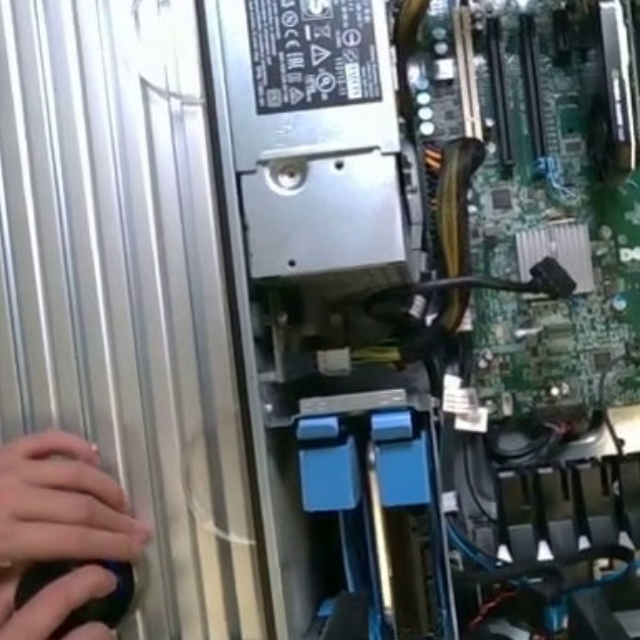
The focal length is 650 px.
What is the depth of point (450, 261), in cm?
33.1
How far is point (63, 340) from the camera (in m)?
0.44
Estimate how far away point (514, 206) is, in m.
0.41
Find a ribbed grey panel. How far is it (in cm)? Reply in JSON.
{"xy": [75, 208], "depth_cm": 43.5}
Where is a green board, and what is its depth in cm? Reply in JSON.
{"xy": [637, 276], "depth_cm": 40.7}
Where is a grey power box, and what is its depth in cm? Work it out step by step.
Location: (325, 208)
Endpoints: (232, 130), (397, 115)
Span in pixels = sqrt((397 - 232)^2 + (130 - 115)^2) = 166 px
Physical span: about 6.6 cm
Distance = focal length * physical span / span in pixels = 650 * 6.6 / 166 = 25.8 cm
